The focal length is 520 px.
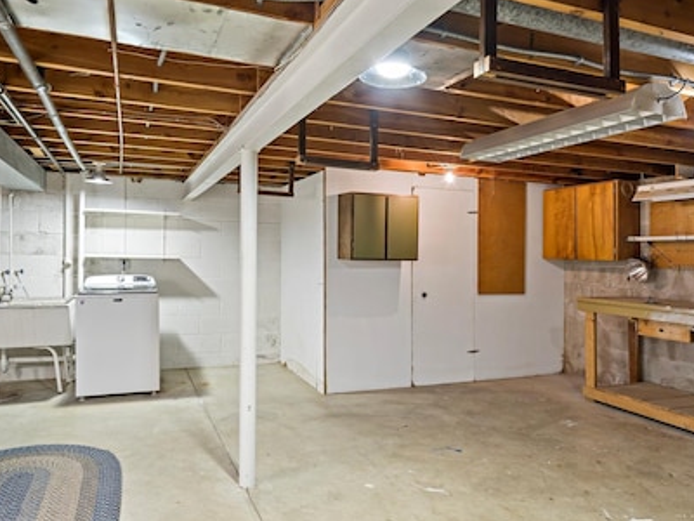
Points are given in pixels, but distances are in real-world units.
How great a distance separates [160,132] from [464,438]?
3038 millimetres

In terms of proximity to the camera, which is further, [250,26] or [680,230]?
[680,230]

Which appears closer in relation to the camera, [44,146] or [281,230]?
[44,146]

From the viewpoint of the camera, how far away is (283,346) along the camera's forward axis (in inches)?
238

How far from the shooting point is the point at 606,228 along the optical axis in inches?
202

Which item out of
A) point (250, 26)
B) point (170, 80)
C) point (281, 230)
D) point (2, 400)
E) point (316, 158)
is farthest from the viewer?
point (281, 230)

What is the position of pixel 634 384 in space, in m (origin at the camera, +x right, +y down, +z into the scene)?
(2.67, 1.16, 5.06)

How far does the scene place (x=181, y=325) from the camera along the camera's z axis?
5.70 meters

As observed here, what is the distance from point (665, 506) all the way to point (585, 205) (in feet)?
10.5

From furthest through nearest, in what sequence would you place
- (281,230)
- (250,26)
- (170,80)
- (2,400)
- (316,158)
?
(281,230), (2,400), (316,158), (170,80), (250,26)

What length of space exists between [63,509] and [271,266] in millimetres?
3800

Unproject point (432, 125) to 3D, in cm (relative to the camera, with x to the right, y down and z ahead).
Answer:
(57, -92, 358)

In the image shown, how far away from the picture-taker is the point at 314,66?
1763 millimetres

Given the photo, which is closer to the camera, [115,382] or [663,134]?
[663,134]

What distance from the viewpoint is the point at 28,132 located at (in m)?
3.43

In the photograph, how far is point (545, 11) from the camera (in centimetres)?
186

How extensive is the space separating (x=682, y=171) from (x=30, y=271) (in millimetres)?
6318

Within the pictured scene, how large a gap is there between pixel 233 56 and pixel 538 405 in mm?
3922

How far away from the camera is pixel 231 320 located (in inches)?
232

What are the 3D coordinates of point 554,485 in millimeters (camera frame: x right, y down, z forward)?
(1164, 1275, 3036)

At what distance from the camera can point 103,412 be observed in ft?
13.5

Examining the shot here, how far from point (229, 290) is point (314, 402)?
192cm

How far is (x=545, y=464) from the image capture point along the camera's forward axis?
3.33m
